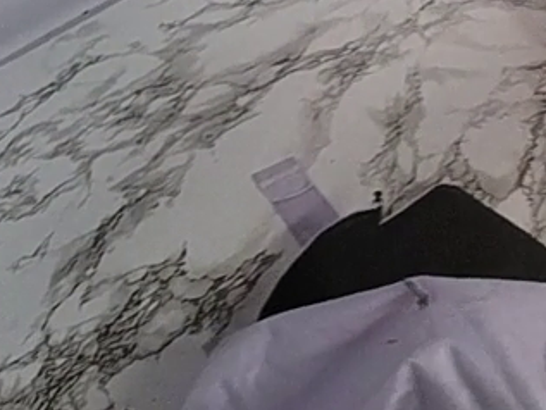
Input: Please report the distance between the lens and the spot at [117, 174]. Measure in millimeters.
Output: The camera is 385 millimeters from the spot at [117, 174].
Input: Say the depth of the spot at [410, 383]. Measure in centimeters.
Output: 15.1 centimeters, roughly.
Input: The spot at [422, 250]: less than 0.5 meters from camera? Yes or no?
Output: Yes
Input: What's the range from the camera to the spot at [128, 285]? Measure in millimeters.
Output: Estimated at 331 millimeters.
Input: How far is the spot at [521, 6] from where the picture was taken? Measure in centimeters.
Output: I'd estimate 48.7 centimeters.
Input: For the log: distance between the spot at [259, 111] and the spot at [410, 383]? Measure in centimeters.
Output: Looks like 29.3 centimeters.
